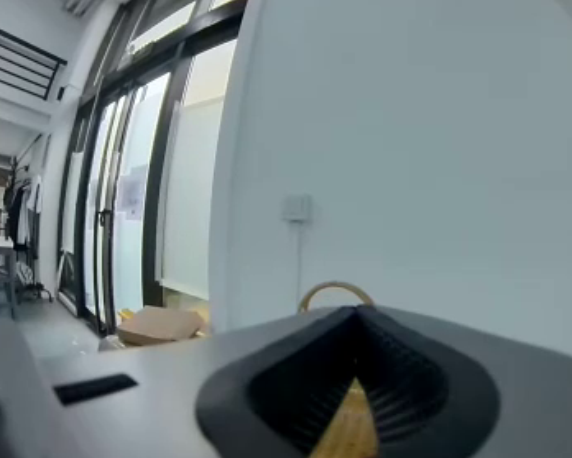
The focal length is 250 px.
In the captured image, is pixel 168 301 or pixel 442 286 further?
pixel 168 301

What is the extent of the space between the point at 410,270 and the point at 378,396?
2.003ft

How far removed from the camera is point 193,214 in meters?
1.572

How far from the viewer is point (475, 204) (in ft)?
1.717

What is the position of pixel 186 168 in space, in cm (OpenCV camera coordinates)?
(-66.4, -37.6, 162.3)

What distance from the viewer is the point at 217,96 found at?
4.952 feet

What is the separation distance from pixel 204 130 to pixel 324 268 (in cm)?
126.2

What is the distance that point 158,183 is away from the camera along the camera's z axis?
1.716 m

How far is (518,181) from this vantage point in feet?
1.494

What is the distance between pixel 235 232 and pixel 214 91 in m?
1.149

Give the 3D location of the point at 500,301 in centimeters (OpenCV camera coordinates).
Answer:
(53.6, 22.0, 49.2)

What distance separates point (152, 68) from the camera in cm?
195.6

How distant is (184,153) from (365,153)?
135.7 cm

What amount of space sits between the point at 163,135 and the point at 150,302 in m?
1.174

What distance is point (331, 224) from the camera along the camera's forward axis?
0.748 m

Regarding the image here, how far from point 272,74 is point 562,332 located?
1.303 metres

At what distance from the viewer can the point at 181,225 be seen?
1635mm

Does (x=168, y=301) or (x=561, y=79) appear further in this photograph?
(x=168, y=301)

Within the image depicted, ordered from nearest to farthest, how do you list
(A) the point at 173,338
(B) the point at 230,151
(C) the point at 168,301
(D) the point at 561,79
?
1. (D) the point at 561,79
2. (A) the point at 173,338
3. (B) the point at 230,151
4. (C) the point at 168,301

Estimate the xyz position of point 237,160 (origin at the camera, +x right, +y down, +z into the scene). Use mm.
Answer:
(-191, -256, 944)

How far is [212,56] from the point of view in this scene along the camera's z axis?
5.257ft

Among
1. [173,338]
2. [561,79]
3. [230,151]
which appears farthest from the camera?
[230,151]
